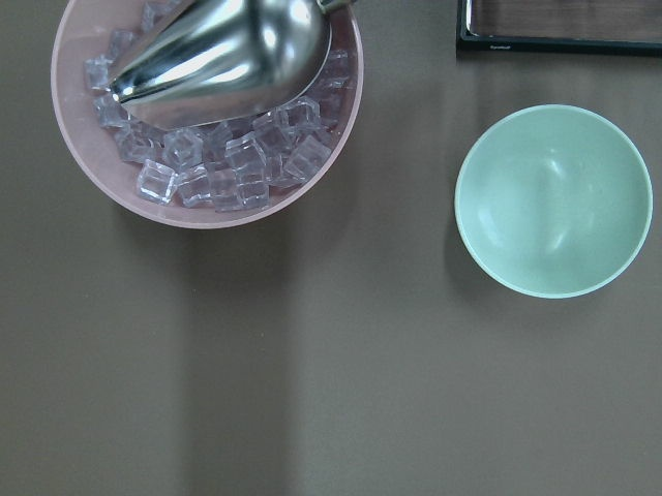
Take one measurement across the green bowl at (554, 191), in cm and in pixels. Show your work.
Actual size ≈ 13.6 cm
Edge pixels: (553, 105), (553, 298)
Apparent size = 298 − 105 = 193 px
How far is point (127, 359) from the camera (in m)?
0.399
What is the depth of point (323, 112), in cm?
33.9
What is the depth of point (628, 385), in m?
0.385
